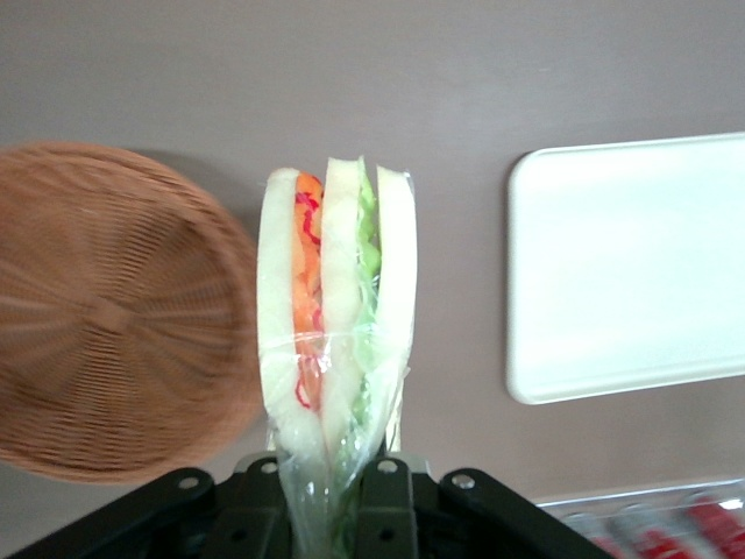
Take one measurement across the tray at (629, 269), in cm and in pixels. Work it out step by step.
Physical size ≈ 26.6 cm
Edge pixels: (625, 143), (625, 390)
Apparent size = 390 - 143 = 247 px
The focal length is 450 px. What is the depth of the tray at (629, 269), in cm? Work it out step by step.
Distance from the camera = focal length × physical size / apparent size = 450 × 26.6 / 247 = 48.5 cm
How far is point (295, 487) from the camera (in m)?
0.111
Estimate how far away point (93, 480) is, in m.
0.394
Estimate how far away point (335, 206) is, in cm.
15.3
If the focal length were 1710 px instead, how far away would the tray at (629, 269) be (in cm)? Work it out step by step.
Distance from the camera = focal length × physical size / apparent size = 1710 × 26.6 / 247 = 184.2 cm
